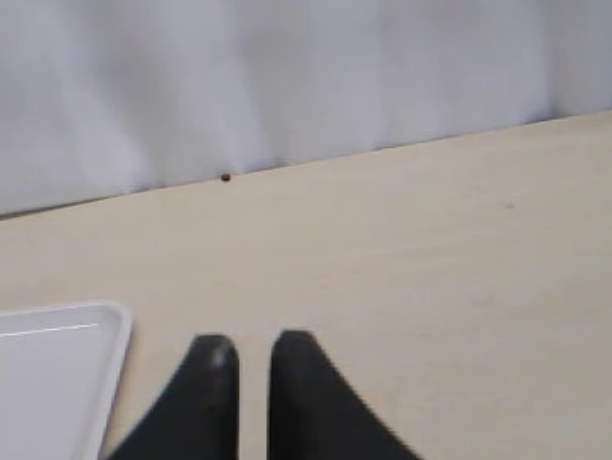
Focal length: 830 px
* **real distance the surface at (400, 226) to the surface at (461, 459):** 0.221 m
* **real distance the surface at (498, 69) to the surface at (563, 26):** 0.058 m
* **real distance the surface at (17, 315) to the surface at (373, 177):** 0.292 m
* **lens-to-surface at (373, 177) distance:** 0.663 m
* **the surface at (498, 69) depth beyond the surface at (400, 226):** 0.091 m
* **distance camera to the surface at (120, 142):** 0.662 m
